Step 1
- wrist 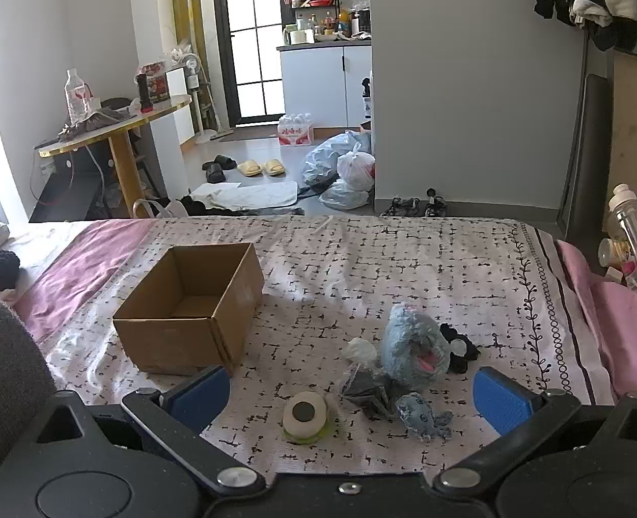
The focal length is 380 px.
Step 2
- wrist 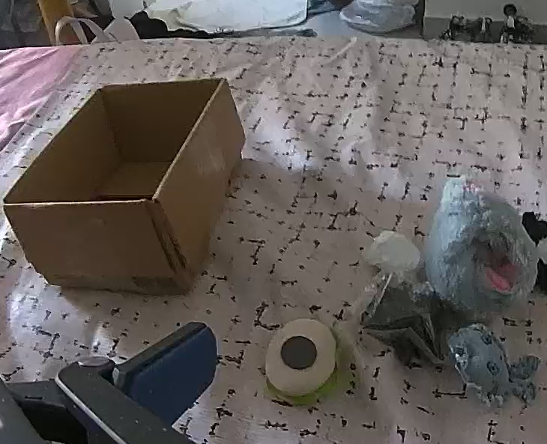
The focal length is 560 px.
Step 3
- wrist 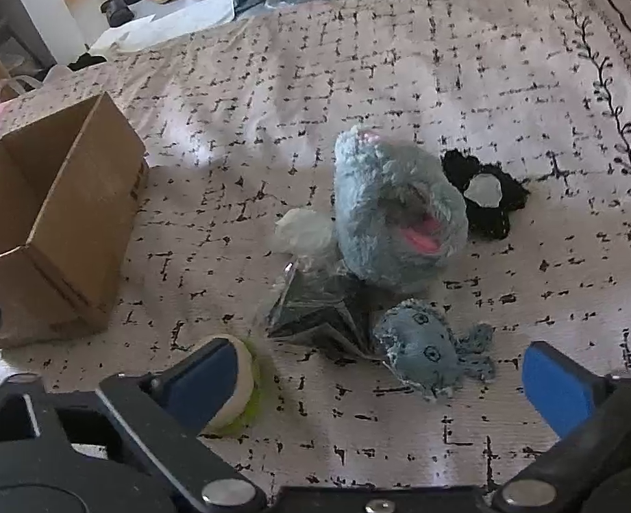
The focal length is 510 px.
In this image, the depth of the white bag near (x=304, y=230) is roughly 347 millimetres.
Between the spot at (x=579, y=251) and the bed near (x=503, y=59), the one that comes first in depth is the spot at (x=579, y=251).
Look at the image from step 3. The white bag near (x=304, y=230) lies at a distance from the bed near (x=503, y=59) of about 261 millimetres.
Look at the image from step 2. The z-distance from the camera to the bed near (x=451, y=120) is 592 millimetres.
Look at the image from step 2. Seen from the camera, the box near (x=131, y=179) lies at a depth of 604 millimetres.
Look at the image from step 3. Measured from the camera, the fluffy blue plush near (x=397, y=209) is 293 millimetres away.
